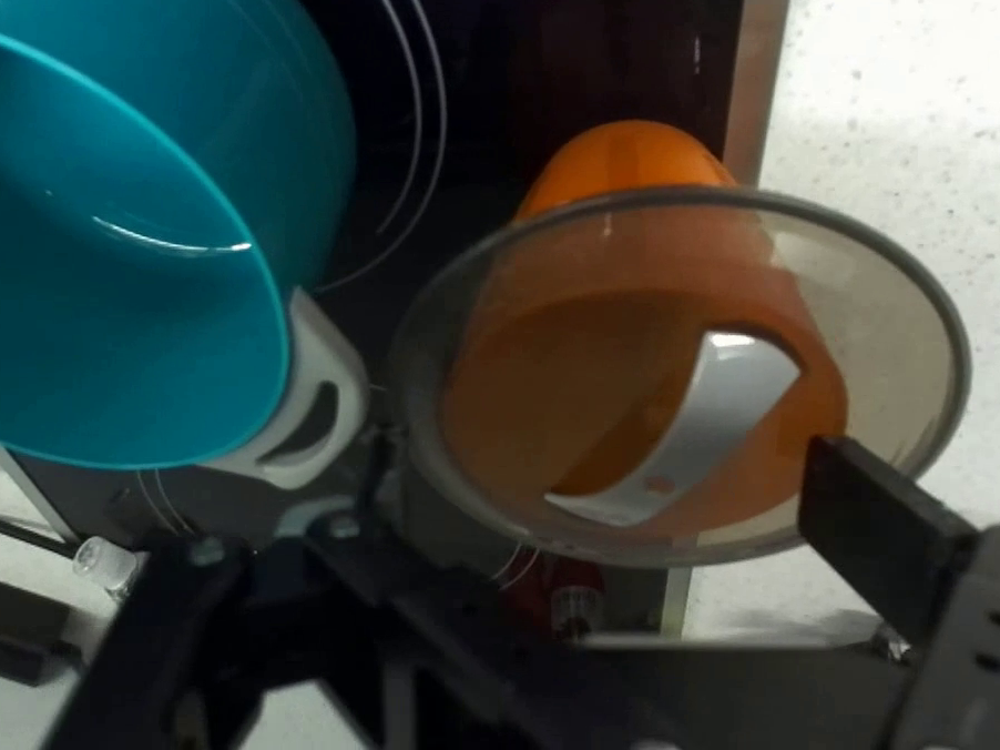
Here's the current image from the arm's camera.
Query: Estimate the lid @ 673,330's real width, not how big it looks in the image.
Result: 4.2 inches
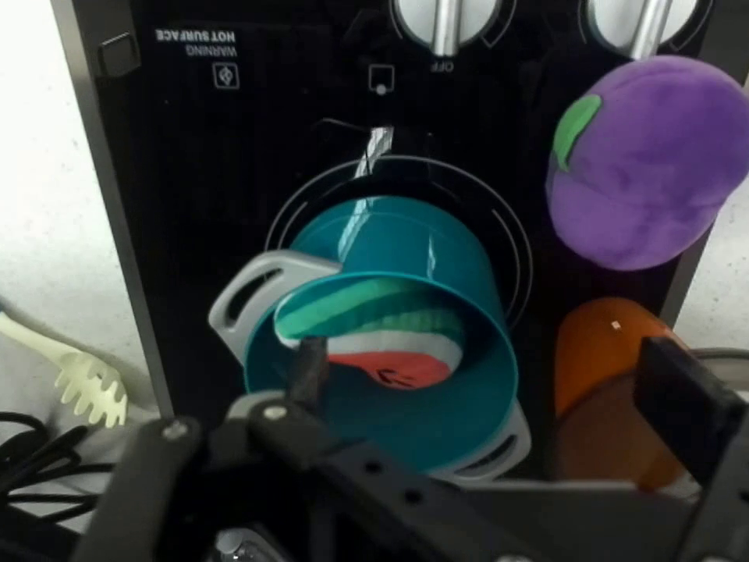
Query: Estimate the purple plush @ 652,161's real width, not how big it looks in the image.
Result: 2.5 inches
